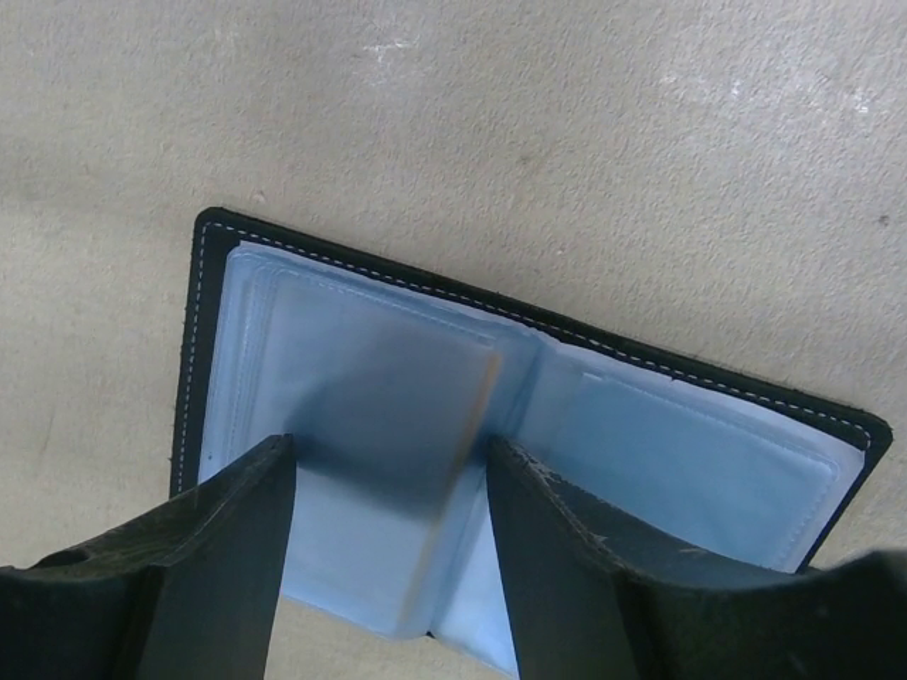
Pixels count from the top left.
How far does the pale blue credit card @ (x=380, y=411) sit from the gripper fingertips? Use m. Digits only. 0.013
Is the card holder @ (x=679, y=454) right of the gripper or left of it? right
